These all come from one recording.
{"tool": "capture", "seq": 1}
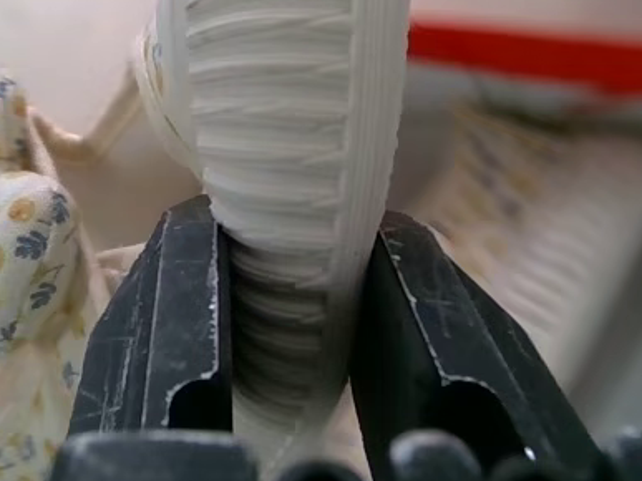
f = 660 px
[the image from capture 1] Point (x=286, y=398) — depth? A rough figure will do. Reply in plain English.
Close to 8 cm.
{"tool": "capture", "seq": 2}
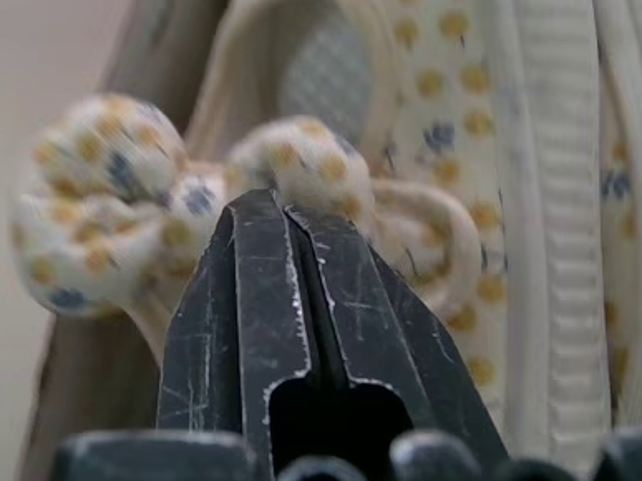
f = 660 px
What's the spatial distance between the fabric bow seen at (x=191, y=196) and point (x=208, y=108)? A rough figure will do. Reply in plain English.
Close to 3 cm.
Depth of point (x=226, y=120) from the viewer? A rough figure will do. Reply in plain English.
The camera is 12 cm from point (x=226, y=120).
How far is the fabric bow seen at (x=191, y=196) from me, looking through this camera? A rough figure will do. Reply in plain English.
Approximately 10 cm.
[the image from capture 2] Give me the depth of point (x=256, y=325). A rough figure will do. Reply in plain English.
It's 6 cm away.
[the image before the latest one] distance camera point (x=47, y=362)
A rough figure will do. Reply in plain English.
Maybe 15 cm.
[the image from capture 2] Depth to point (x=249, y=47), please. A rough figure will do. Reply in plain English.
Looks like 12 cm.
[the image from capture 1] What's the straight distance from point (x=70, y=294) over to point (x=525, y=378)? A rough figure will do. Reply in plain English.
11 cm
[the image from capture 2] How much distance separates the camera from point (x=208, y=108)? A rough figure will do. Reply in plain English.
About 12 cm.
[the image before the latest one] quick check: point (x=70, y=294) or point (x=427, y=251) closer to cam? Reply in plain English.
It's point (x=427, y=251).
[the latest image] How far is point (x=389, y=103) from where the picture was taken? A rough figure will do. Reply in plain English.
The camera is 12 cm from point (x=389, y=103).
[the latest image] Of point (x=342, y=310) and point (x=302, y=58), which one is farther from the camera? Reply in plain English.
Probably point (x=302, y=58).
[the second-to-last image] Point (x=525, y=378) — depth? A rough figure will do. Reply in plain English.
The depth is 7 cm.
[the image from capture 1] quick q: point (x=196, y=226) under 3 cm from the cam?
no
